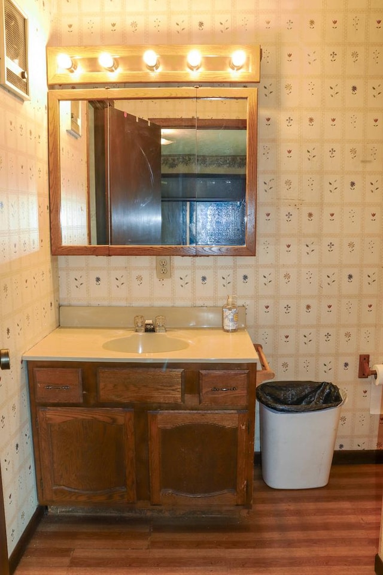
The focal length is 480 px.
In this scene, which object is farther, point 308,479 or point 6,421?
point 308,479

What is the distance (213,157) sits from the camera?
87.6 inches

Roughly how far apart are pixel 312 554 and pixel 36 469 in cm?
117

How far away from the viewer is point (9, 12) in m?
1.70

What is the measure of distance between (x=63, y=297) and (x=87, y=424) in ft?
2.36

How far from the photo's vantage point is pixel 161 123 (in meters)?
2.23

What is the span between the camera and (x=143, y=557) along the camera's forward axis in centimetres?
188

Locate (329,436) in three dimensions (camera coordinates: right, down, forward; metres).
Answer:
(0.65, 0.70, 2.26)

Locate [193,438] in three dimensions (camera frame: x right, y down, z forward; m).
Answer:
(0.01, 0.62, 1.97)

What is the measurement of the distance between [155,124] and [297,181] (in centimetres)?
74

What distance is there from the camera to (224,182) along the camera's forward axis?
2232 millimetres

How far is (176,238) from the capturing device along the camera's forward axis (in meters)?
2.27

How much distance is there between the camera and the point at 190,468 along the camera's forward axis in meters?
1.99

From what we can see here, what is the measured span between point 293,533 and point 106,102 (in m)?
2.09

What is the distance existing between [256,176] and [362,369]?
1.13 meters

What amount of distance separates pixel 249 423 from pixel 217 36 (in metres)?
1.78

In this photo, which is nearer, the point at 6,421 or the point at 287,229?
the point at 6,421

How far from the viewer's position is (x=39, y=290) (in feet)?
6.95

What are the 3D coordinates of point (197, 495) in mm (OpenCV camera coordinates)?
(24, 877, 2012)

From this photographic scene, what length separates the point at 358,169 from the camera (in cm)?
234

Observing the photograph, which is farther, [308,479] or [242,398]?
[308,479]
